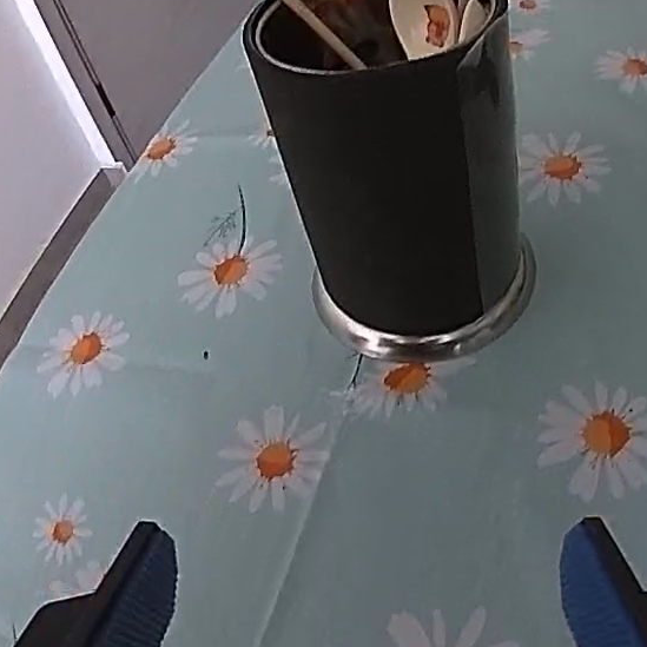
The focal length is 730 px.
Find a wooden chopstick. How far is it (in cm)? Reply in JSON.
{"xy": [289, 0], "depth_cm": 28.8}
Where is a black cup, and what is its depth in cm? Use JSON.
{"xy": [401, 154], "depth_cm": 26.7}
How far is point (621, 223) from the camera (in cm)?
39.0
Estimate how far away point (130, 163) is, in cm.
192.7
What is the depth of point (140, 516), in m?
0.338
